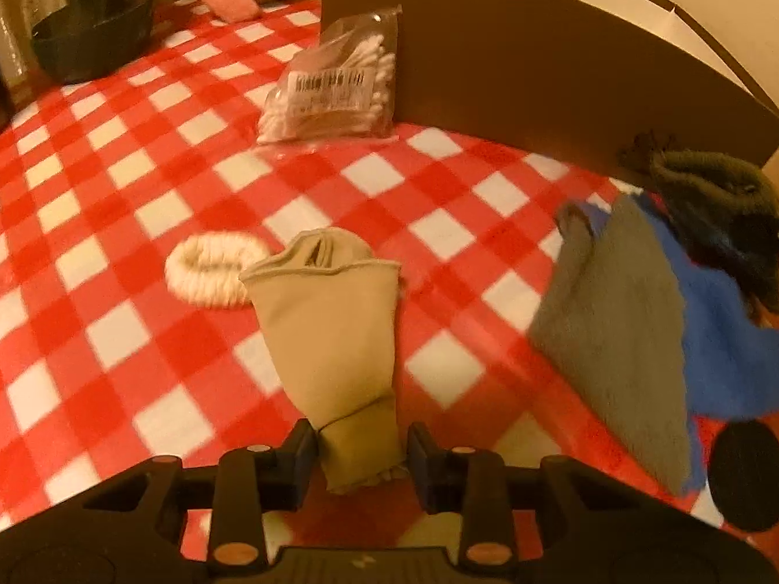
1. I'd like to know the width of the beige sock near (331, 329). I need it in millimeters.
46 millimeters
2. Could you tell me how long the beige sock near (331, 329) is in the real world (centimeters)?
10.3 centimeters
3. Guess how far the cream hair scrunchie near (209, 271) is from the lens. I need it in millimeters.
186 millimeters
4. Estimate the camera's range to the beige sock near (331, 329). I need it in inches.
6.3 inches
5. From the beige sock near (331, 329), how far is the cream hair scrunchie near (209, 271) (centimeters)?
6.9 centimeters
